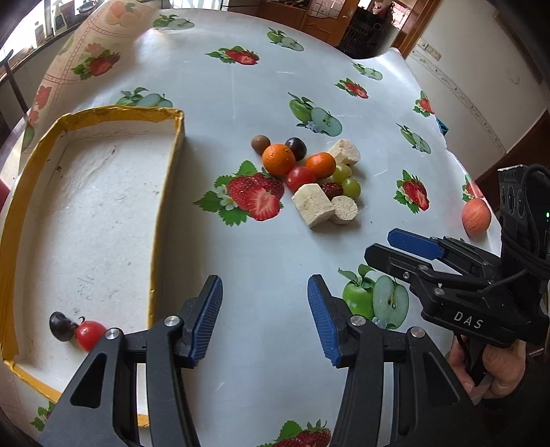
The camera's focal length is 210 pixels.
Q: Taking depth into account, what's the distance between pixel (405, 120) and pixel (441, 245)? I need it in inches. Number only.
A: 15.2
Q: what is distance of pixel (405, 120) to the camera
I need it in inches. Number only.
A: 14.6
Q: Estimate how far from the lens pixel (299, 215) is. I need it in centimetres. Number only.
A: 21.9
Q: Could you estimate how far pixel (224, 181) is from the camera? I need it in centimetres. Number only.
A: 21.6
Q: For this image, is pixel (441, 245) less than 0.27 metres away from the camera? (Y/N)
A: Y
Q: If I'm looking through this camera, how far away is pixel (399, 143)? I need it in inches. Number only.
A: 12.7
